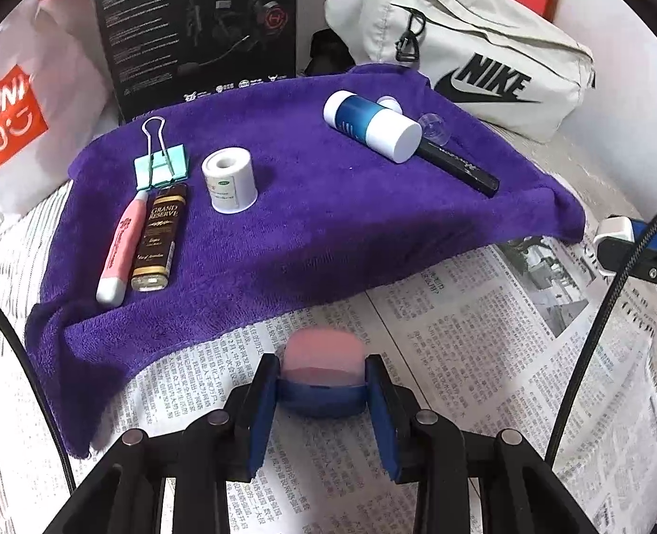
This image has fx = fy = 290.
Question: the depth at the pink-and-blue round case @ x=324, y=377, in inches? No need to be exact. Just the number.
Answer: 4

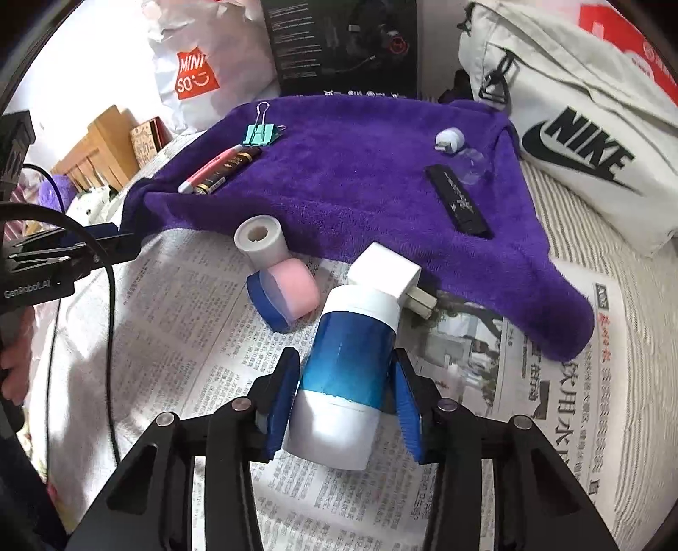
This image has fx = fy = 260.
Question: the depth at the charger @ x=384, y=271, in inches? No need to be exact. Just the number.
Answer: 5

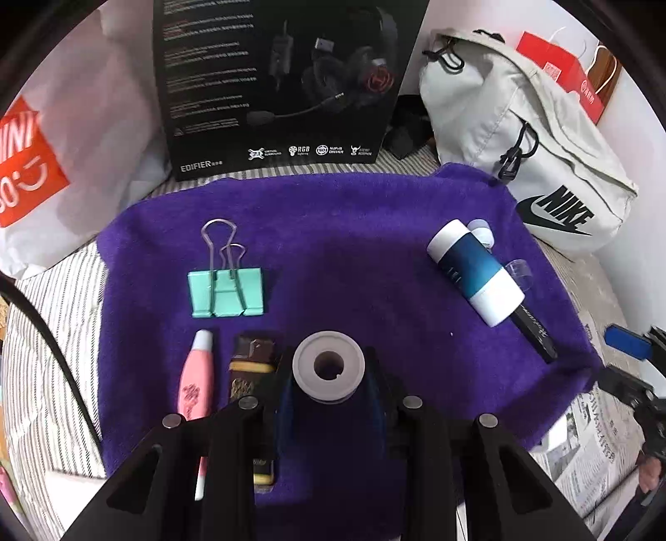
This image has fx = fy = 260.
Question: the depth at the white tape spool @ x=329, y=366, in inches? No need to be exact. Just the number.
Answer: 4

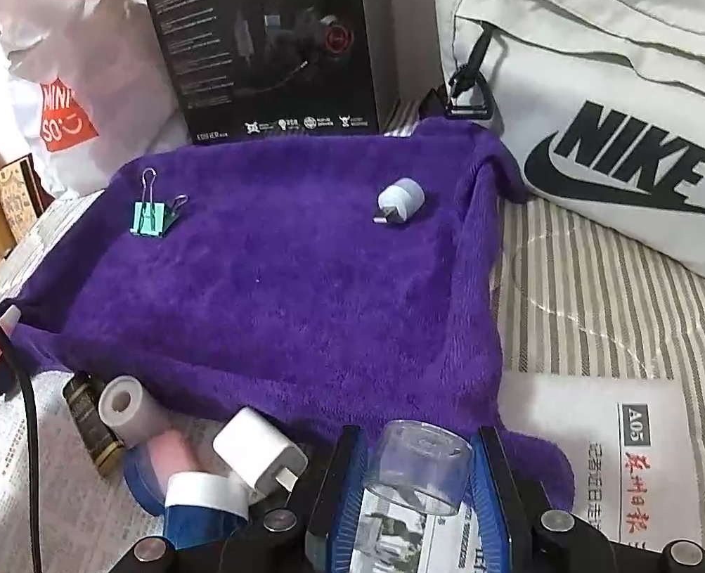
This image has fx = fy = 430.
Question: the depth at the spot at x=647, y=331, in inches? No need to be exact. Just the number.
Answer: 7

